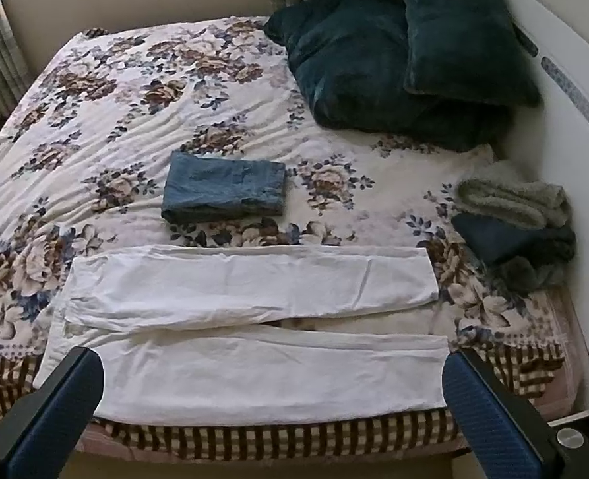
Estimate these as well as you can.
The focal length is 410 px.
Of point [306, 200] and point [59, 138], which has the smaller depth? Format: JSON

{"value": "point [306, 200]"}

nearer the camera? point [272, 274] or point [252, 45]
Format: JSON

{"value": "point [272, 274]"}

Find the distance between point [252, 45] and point [306, 200]. Measure in centimetres. Format: JSON

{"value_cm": 88}

45 cm: is point [506, 208] farther than that from the camera? Format: JSON

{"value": true}

